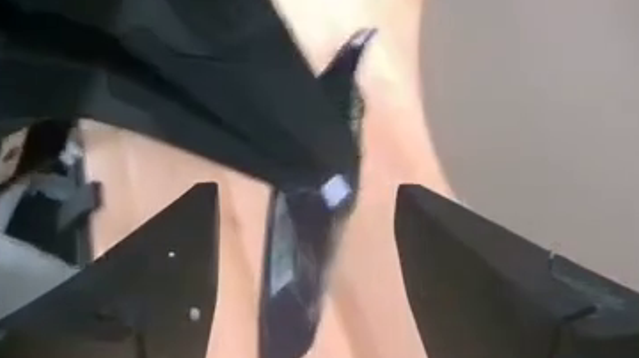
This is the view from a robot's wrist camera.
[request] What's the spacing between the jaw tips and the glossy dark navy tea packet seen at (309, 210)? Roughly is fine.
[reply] 1 centimeter
